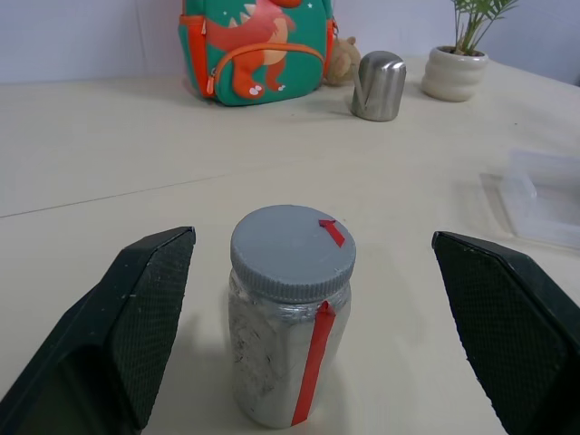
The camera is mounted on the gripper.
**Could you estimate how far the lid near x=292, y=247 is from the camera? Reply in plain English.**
Looking through the camera, the lid near x=292, y=247 is about 4.9 inches away.

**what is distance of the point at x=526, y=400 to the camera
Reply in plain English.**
The scene depth at the point at x=526, y=400 is 2.6 inches.

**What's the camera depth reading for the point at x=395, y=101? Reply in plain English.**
The point at x=395, y=101 lies at roughly 20.2 inches from the camera.

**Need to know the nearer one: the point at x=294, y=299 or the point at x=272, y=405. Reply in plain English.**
In this photo, of the point at x=294, y=299 and the point at x=272, y=405, the one closer to the camera is the point at x=294, y=299.

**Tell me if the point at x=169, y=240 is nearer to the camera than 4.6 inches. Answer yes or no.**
Yes

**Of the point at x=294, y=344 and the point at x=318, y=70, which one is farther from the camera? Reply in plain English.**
Between the point at x=318, y=70 and the point at x=294, y=344, the greater distance from the camera belongs to the point at x=318, y=70.

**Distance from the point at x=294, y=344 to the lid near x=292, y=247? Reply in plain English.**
The straight-line distance between the lid near x=292, y=247 and the point at x=294, y=344 is 1.4 inches.

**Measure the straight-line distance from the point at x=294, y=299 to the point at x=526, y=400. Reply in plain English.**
Straight-line distance, the point at x=294, y=299 to the point at x=526, y=400: 2.6 inches.

